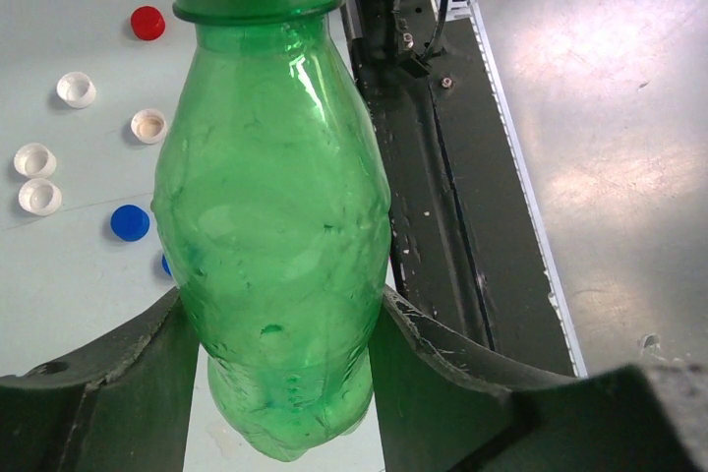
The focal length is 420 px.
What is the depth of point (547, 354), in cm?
33.2
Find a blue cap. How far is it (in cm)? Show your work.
Position in the image: (130, 218)
Edge pixels: (114, 211), (144, 233)
Span in pixels = √((144 - 114)² + (233 - 211)²) = 37 px
Actual span ≈ 3.2 cm
Distance = focal length × actual span / span in pixels = 420 × 3.2 / 37 = 36.3 cm
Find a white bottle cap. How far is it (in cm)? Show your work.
Position in the image: (75, 86)
Edge pixels: (64, 102), (89, 77)
Span in pixels = √((89 - 64)² + (102 - 77)²) = 35 px
Actual span ≈ 3.2 cm
Distance = focal length × actual span / span in pixels = 420 × 3.2 / 35 = 38.4 cm
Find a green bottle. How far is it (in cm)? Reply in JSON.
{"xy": [271, 189], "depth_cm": 8.5}
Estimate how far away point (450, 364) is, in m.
0.078
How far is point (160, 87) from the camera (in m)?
0.401
